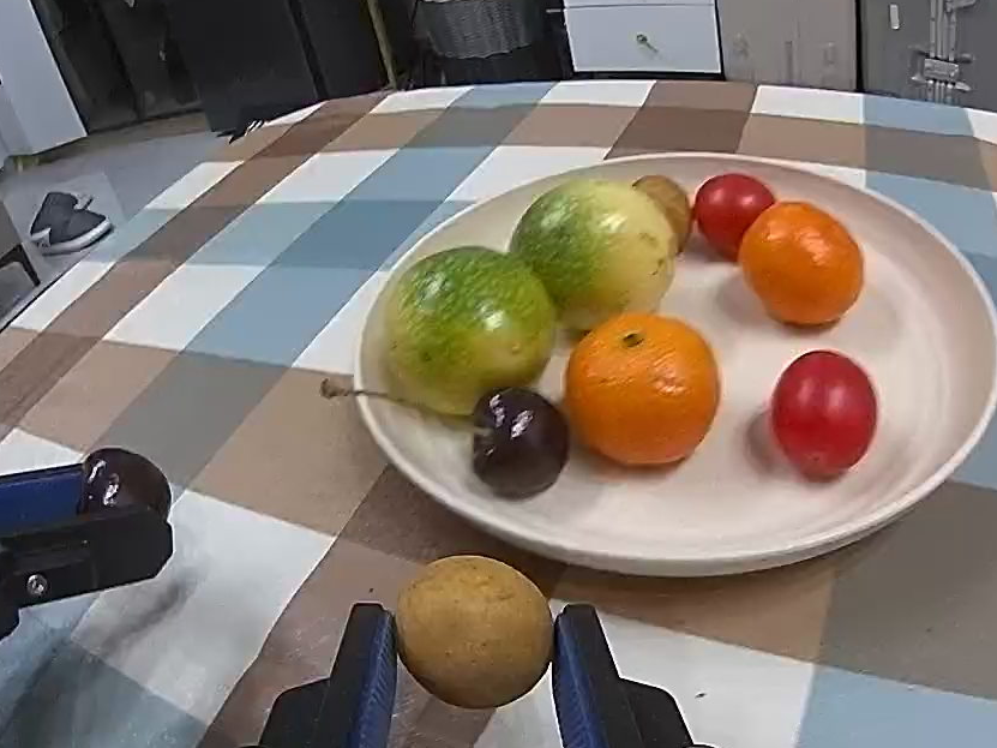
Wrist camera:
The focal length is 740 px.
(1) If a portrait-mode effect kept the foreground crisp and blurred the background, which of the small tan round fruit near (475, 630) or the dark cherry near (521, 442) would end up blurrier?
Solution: the dark cherry
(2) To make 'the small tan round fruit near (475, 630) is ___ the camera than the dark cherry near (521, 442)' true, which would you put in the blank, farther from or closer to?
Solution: closer to
